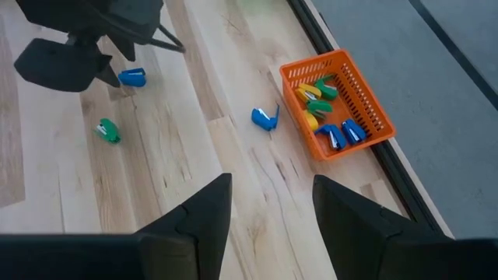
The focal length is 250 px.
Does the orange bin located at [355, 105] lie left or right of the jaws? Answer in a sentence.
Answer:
The orange bin is positioned to the gripper's right.
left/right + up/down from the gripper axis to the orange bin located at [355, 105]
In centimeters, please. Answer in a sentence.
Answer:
To line the gripper up with the orange bin located at [355, 105] in its own frame, it should move 15.3 cm to the right and 3.0 cm down.
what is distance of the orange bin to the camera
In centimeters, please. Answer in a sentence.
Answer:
Looking through the camera, the orange bin is about 39.2 cm away.
